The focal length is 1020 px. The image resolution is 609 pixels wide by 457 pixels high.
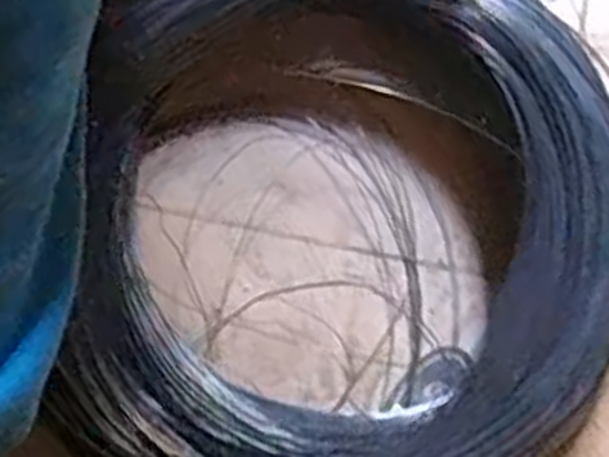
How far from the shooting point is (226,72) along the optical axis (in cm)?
58.1

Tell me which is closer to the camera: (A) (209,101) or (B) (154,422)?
(B) (154,422)

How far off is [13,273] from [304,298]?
0.764 feet

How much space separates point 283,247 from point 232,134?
0.07 metres

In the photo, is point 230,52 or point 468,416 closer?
point 468,416

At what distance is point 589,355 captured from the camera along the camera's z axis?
0.48 meters

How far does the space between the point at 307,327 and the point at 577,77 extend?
0.19 m

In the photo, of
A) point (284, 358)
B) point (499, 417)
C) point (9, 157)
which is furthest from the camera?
point (284, 358)

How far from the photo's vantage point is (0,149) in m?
0.33

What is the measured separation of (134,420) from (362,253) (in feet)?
0.50

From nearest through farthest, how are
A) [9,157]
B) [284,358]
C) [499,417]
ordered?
[9,157]
[499,417]
[284,358]

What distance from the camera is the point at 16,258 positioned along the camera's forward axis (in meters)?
0.34

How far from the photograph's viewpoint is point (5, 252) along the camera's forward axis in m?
0.33

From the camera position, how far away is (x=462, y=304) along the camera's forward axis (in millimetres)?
537

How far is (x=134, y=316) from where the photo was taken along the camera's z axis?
1.710 ft

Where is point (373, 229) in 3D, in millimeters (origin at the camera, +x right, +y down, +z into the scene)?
(38, 1, 554)

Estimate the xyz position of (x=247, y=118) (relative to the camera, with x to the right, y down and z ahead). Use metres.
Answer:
(-0.032, -0.062, 0.577)

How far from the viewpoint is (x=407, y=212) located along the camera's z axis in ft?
1.81

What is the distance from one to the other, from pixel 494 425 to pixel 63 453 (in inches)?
8.14

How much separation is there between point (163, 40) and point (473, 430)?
0.916 feet

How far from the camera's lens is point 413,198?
555mm

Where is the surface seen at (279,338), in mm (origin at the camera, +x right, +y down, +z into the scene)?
(-13, 58, 539)

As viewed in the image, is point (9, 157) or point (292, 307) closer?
point (9, 157)
